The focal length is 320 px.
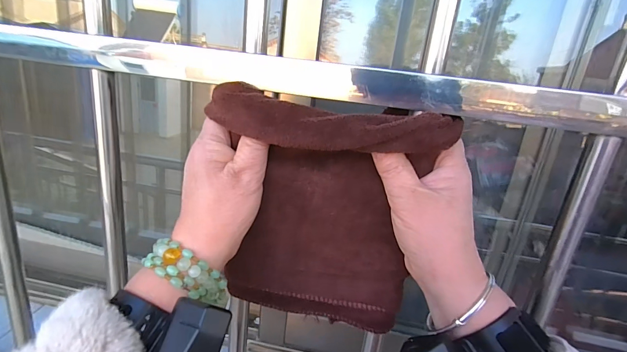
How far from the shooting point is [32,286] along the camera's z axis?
0.519m

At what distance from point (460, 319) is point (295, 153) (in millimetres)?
159

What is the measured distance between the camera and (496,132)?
40.8 cm

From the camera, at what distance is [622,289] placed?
169.1 cm

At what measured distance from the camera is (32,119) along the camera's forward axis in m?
0.719

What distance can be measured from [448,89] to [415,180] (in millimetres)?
65

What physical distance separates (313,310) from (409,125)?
6.96 inches

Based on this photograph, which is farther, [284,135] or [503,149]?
[503,149]

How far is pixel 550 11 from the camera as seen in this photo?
15.07 inches

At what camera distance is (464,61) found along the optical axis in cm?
48.8

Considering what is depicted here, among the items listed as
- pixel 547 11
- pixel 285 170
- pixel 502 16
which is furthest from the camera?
pixel 502 16

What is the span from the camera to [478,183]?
17.24 inches

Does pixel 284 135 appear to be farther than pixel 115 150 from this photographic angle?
No

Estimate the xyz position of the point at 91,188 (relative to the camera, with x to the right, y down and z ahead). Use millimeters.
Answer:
(-525, 30, 764)

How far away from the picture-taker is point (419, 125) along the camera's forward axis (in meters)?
0.207

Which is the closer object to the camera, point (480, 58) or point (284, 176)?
point (284, 176)

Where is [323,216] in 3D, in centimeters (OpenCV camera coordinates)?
(0.8, 3.1, 24.6)

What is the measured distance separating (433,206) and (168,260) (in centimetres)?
17.7

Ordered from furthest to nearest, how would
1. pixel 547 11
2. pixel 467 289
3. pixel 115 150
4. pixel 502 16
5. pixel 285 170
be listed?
pixel 502 16, pixel 547 11, pixel 115 150, pixel 285 170, pixel 467 289

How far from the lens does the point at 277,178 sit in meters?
0.247

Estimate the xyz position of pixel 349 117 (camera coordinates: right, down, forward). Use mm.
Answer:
(24, -39, 215)

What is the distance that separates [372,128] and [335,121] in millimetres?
25

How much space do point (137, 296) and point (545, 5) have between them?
519 mm
